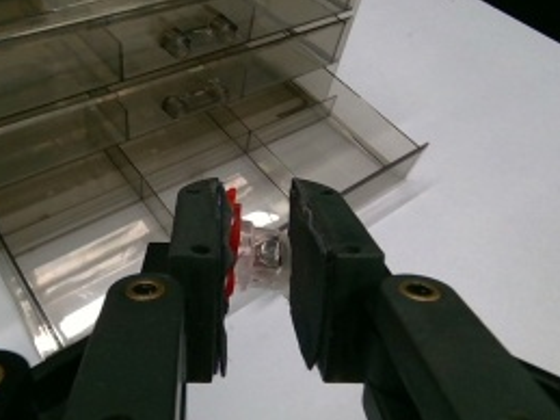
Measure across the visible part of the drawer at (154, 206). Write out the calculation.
Physical size ≈ 22.2 cm
Endpoints: (7, 277), (367, 105)
Apparent size = √((367 − 7)² + (277 − 105)²) = 399 px
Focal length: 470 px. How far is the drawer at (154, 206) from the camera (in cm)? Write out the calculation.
Depth = focal length × physical size ÷ apparent size = 470 × 22.2 ÷ 399 = 26.2 cm
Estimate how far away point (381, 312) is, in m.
0.073
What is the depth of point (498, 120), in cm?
34.2
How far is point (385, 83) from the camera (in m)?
0.352
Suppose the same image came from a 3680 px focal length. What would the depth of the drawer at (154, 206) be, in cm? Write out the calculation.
Depth = focal length × physical size ÷ apparent size = 3680 × 22.2 ÷ 399 = 204.8 cm
